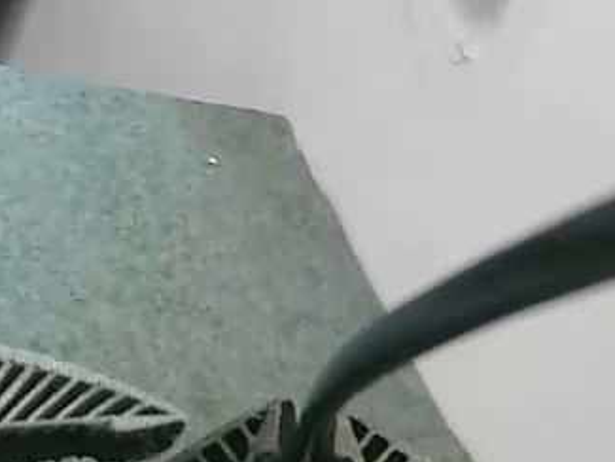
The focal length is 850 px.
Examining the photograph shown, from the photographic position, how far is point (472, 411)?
0.617 m

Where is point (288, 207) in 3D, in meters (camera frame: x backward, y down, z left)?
(-0.727, -0.020, 0.016)

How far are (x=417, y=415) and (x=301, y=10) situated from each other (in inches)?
16.03

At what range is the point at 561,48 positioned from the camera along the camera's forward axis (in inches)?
22.86

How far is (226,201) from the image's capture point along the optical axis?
2.269ft

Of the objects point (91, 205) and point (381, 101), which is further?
point (381, 101)

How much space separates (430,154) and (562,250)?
0.618m

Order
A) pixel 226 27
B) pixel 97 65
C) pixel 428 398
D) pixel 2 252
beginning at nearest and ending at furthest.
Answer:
1. pixel 2 252
2. pixel 428 398
3. pixel 226 27
4. pixel 97 65

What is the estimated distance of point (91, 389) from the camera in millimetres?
167

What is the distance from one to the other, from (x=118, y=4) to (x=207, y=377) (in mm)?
726

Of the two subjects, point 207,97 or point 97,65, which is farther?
point 97,65

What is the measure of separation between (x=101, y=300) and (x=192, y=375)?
76 mm

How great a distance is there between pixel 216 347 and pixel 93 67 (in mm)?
720

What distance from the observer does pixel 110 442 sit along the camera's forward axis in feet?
0.555

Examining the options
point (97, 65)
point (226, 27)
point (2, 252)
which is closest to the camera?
point (2, 252)

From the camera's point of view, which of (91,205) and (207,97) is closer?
(91,205)

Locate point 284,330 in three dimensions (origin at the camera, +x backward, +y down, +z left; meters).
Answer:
(-0.617, 0.072, 0.016)

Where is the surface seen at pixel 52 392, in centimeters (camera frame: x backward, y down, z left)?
(-16.4, 3.1, 4.8)

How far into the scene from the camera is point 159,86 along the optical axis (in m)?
1.038

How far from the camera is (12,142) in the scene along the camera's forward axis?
0.621 metres

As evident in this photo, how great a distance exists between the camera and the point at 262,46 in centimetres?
87.0

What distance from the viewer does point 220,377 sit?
55.6cm

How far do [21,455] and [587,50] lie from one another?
49.2 cm
